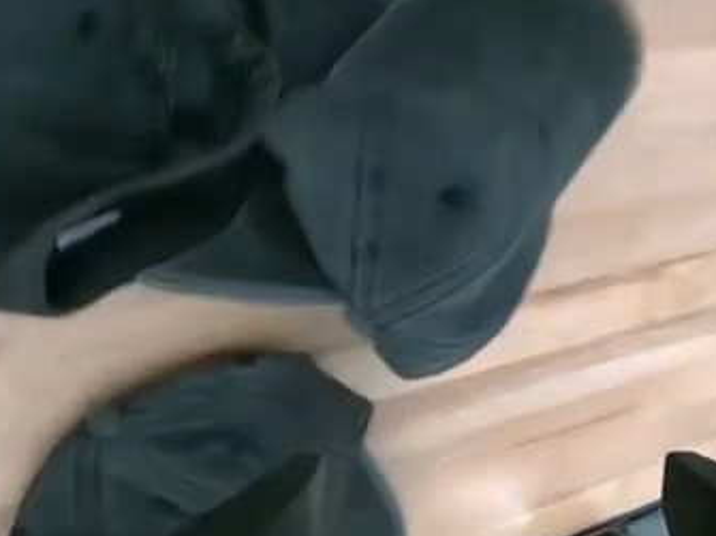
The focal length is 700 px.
If you reflected this image in a mirror held along its side edge, would the reflection show the darker cap located at (x=56, y=133) to the right or left of the greyer cap located at (x=439, y=154)?
Answer:
right
If the image is given a quarter turn clockwise, would the greyer cap located at (x=439, y=154) end up below or above the darker cap located at (x=56, y=133)?
Answer:
below
